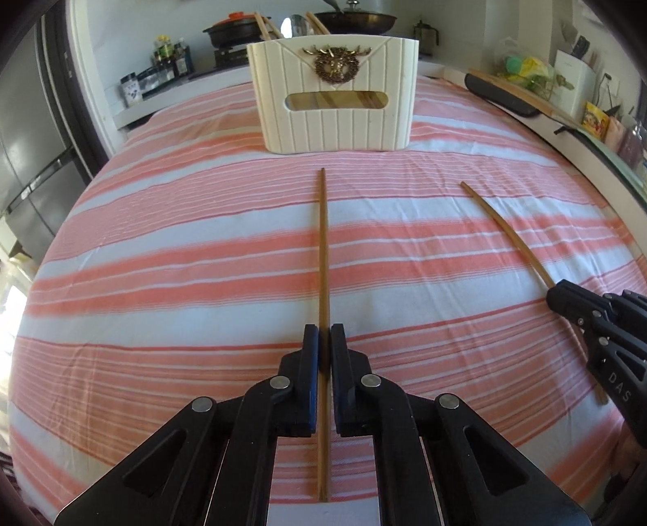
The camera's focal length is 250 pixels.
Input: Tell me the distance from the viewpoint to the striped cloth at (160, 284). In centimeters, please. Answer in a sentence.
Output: In this image, the depth of the striped cloth at (160, 284) is roughly 15.0 cm.
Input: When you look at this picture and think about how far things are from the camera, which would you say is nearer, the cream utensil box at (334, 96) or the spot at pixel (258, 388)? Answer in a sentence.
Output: In the comparison between the cream utensil box at (334, 96) and the spot at pixel (258, 388), the closer to the camera is the spot at pixel (258, 388).
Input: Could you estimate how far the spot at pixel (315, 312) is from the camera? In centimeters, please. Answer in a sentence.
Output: The spot at pixel (315, 312) lies at roughly 13.5 cm from the camera.
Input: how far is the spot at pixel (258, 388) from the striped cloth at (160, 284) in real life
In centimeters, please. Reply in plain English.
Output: Straight-line distance, the striped cloth at (160, 284) to the spot at pixel (258, 388): 12.6 cm.
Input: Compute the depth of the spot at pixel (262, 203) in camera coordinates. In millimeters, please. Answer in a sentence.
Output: The spot at pixel (262, 203) sits 195 mm from the camera.
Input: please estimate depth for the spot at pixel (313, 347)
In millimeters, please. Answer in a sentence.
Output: Relative to the camera, the spot at pixel (313, 347) sits at a depth of 93 mm.
